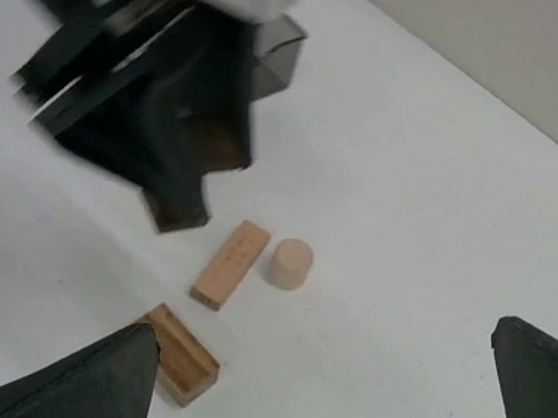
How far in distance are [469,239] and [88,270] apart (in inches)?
12.53

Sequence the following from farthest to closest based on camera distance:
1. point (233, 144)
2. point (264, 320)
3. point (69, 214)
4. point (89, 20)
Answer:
point (69, 214), point (264, 320), point (233, 144), point (89, 20)

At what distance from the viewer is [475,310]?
18.49 inches

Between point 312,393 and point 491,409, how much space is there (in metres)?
0.139

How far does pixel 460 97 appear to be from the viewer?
0.633 meters

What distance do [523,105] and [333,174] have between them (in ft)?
0.820

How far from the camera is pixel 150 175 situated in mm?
277

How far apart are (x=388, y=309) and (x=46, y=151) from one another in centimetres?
29.9

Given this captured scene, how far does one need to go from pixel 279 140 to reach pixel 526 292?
0.852 ft

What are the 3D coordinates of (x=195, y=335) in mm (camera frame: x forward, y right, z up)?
(417, -58, -90)

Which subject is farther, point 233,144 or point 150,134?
point 233,144

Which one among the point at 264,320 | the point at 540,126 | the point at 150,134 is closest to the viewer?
the point at 150,134

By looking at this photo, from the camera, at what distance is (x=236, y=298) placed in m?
0.441

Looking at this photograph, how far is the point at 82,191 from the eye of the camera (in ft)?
1.561

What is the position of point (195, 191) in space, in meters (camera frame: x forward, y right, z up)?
(0.280, -0.038, 0.007)

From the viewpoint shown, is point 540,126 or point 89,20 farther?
point 540,126

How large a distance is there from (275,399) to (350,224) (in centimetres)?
17.0

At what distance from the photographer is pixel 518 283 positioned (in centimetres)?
49.5

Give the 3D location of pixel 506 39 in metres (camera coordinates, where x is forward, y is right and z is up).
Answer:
(0.602, 0.237, 0.177)

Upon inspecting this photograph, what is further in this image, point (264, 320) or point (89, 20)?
point (264, 320)

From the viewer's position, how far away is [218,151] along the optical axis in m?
0.295

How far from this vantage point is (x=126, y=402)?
0.129 metres

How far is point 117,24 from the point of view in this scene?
0.675ft
